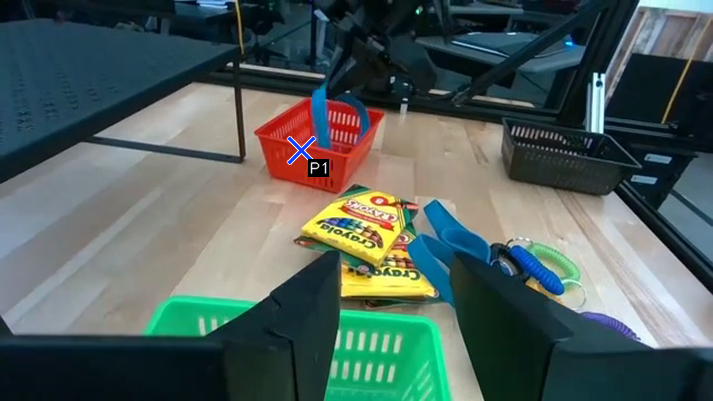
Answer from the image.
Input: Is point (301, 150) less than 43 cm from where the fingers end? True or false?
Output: True.
